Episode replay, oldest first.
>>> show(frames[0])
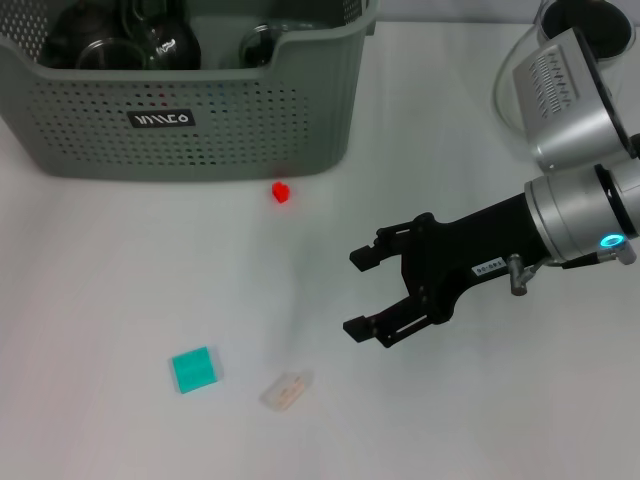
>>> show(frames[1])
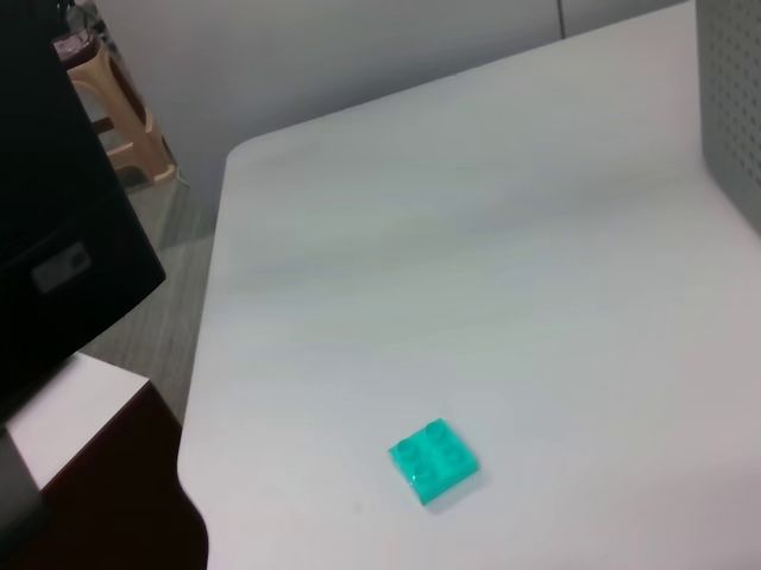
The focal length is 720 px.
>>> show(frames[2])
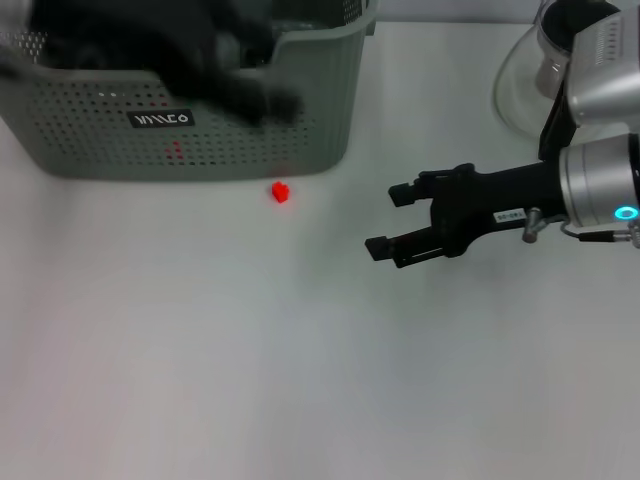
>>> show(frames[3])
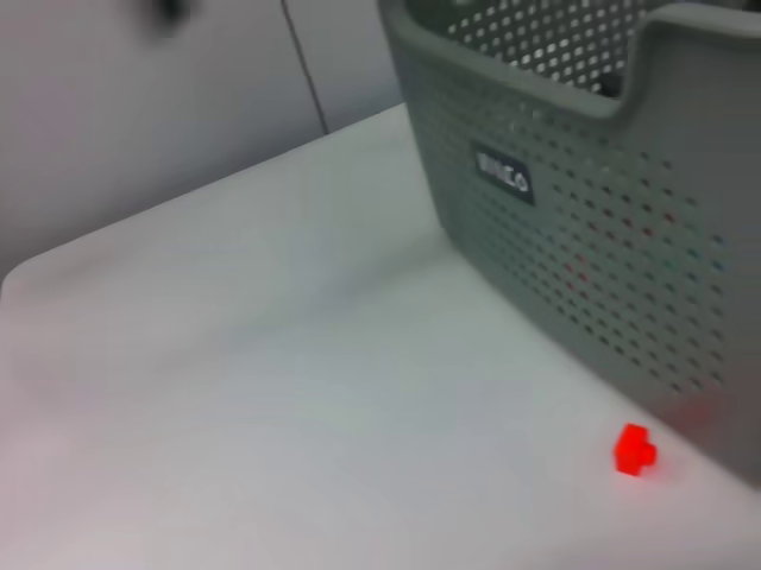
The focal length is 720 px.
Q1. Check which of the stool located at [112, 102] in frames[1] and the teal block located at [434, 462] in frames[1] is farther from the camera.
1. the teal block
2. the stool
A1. 2

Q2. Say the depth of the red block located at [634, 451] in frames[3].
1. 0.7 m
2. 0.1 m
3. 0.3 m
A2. 3

